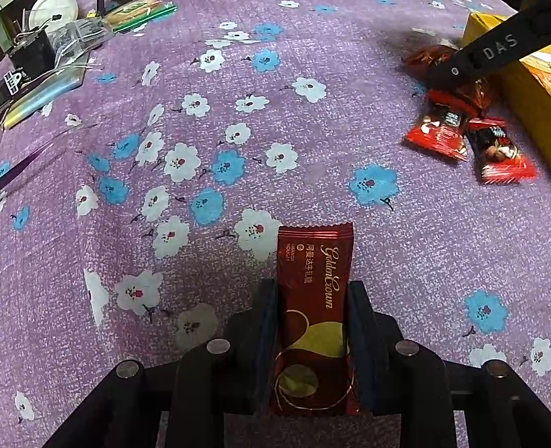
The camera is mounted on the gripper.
(1) Depth check: which is nearer the camera, the spot at pixel (323, 381) or the spot at pixel (210, 168)?
a) the spot at pixel (323, 381)
b) the spot at pixel (210, 168)
Solution: a
(2) How far away from the viewer does the spot at pixel (251, 273) sit?
a) 5.3 inches
b) 2.7 inches
Solution: a
(3) how far is it the spot at pixel (115, 320) to the spot at pixel (109, 301)
Solution: 0.3 inches
(4) camera to the spot at pixel (109, 301) distance pls
a) 4.2 inches
b) 8.7 inches
Solution: a
(5) Where along the depth axis is the spot at pixel (50, 246), counting from the camera?
a) 6.0 inches
b) 3.0 inches
c) 11.9 inches
d) 1.5 inches
Solution: a
